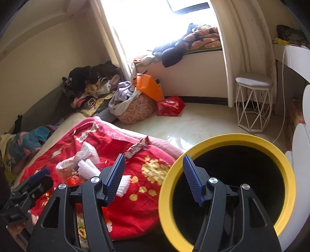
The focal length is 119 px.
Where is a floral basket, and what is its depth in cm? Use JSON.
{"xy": [135, 110], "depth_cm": 152.2}
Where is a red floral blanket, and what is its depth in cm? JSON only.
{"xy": [139, 209], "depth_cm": 20.7}
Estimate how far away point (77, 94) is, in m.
1.478
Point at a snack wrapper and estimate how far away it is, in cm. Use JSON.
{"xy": [136, 148], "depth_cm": 33.0}
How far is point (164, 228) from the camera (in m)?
0.131
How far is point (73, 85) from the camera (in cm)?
144.4
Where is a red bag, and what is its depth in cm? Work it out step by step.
Pixel: (170, 105)
Endpoints: (157, 106), (185, 106)
Apparent size = 185 - 157 = 28 px
Real size ≈ 37.2 cm
Distance from the camera = focal length * real size / apparent size = 119 * 37.2 / 28 = 158.1 cm
